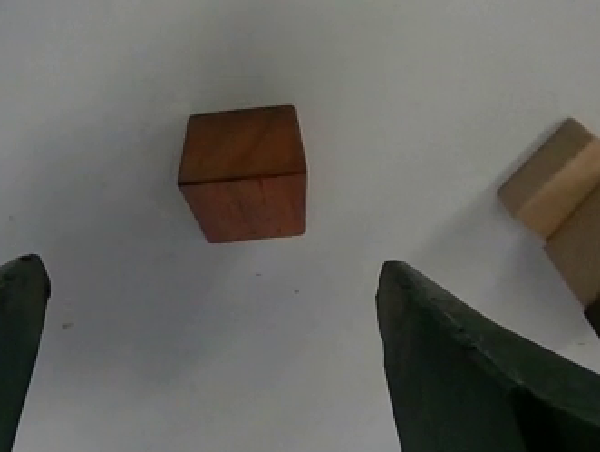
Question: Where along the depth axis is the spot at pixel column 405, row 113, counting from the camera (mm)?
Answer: Maybe 199 millimeters.

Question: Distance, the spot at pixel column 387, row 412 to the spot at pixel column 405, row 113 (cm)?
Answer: Looks like 11.2 centimeters.

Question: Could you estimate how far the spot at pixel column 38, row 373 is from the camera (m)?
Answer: 0.238 meters or so.

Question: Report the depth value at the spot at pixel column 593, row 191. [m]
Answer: I'd say 0.196 meters.

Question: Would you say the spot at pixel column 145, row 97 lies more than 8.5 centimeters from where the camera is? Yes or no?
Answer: yes

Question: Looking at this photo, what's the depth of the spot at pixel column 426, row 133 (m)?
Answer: It's 0.203 meters away.

